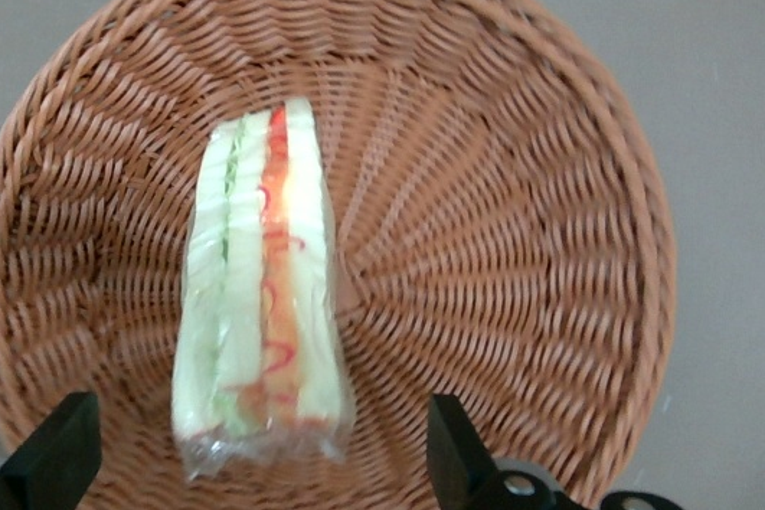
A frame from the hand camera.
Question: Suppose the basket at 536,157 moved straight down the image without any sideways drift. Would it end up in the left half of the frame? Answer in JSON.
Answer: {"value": "no"}

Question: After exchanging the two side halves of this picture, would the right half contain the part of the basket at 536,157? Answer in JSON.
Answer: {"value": "no"}

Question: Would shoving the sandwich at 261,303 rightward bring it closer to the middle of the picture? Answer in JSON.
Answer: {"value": "yes"}

